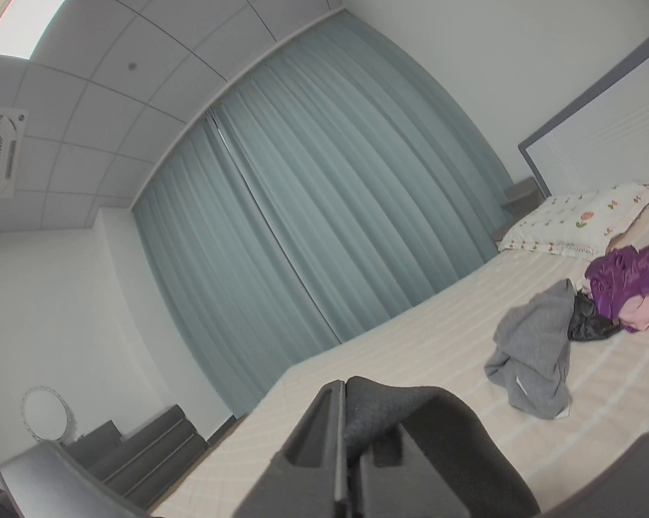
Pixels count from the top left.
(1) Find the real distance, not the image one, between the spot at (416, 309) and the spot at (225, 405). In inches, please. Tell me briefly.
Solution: The spot at (416, 309) and the spot at (225, 405) are 90.5 inches apart.
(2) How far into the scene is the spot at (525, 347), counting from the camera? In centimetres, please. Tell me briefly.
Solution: The z-distance from the camera to the spot at (525, 347) is 25.3 centimetres.
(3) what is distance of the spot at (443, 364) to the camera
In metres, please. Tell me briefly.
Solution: The spot at (443, 364) is at a depth of 0.490 metres.
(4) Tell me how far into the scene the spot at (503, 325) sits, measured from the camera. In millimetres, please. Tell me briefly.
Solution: In this image, the depth of the spot at (503, 325) is roughly 315 millimetres.
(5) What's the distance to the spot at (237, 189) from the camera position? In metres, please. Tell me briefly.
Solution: From where the picture was taken, the spot at (237, 189) is about 1.757 metres away.
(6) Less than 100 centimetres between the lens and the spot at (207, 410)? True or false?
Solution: False
